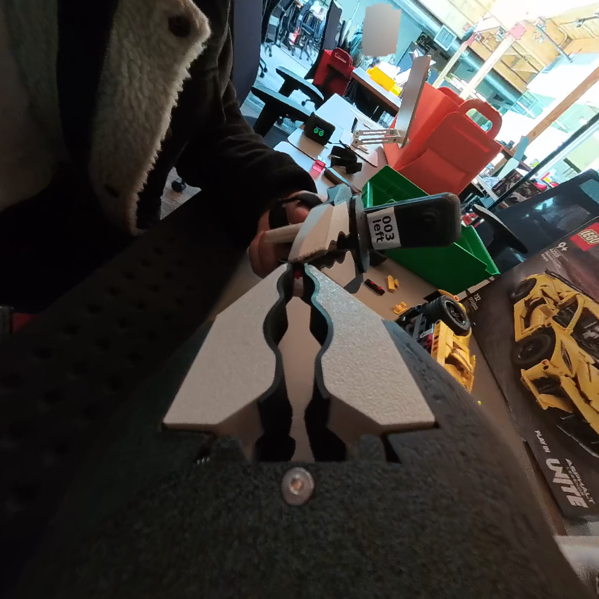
In the comparison between the surface at x=474, y=96 and the surface at x=486, y=131, the closer to the camera is the surface at x=486, y=131.
distance from the surface at x=550, y=25 to the surface at x=486, y=131 is roughly 6070 mm
Of the pair the surface at x=211, y=331 and the surface at x=316, y=421, the one farther out is the surface at x=316, y=421.
